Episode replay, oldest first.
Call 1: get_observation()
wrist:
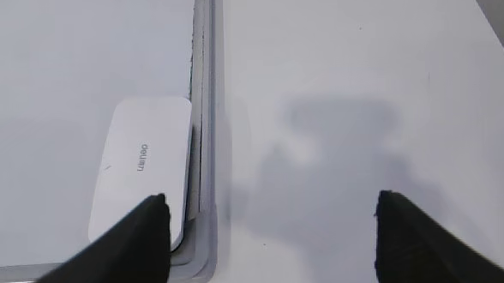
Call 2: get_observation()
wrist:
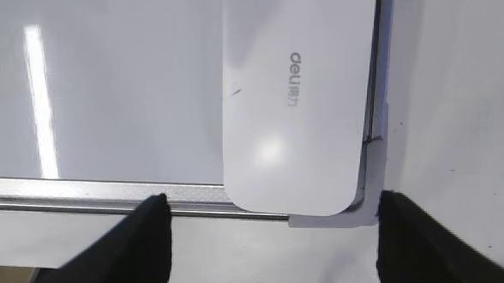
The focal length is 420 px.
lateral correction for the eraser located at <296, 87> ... right
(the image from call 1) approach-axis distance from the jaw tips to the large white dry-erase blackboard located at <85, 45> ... 32.2 centimetres
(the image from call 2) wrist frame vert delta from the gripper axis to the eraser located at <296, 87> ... up: 1.7 centimetres
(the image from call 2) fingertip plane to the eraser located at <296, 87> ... 7.0 centimetres
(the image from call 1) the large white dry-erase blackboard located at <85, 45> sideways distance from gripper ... left: 17.9 centimetres
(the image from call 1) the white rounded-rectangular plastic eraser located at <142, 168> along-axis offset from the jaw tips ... 15.5 centimetres
